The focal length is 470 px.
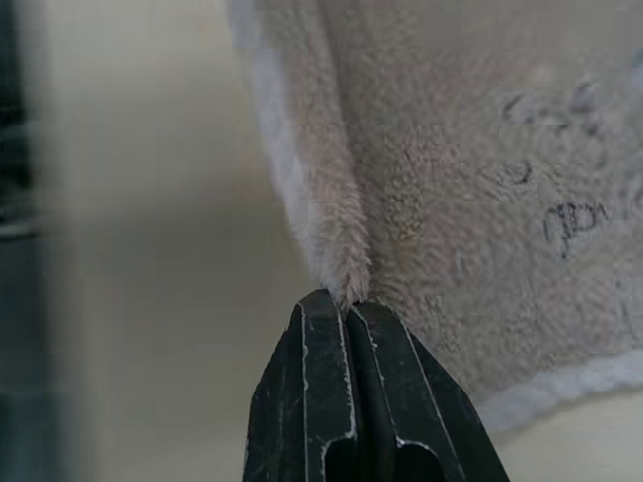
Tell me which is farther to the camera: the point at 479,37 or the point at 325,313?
the point at 479,37

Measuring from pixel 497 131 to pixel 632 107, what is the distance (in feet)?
0.133

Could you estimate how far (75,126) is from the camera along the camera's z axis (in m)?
0.150

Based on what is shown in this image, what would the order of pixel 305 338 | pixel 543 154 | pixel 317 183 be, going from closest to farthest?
1. pixel 305 338
2. pixel 317 183
3. pixel 543 154

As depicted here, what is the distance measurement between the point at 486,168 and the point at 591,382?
0.055m

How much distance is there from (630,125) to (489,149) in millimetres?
41

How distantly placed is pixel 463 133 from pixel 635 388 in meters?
0.072

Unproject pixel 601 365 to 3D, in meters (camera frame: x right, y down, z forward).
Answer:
(0.065, 0.029, 0.110)

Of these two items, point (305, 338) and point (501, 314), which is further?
point (501, 314)

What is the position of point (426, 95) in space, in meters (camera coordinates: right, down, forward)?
(0.026, -0.036, 0.118)

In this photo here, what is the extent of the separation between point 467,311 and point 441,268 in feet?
0.036

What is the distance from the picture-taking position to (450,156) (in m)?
0.114

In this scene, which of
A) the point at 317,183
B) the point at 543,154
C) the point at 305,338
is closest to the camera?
the point at 305,338

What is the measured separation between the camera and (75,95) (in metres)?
0.153

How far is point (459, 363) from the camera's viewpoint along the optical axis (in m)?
0.102

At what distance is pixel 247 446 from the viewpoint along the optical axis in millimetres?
60

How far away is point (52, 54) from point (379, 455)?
0.167 m

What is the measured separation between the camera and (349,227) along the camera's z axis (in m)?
0.090

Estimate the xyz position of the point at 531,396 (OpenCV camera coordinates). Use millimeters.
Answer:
(47, 35, 105)

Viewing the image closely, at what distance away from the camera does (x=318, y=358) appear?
2.67 inches

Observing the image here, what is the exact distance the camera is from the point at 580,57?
0.426 ft

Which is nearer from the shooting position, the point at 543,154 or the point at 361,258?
the point at 361,258

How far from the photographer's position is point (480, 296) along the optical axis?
0.107 metres
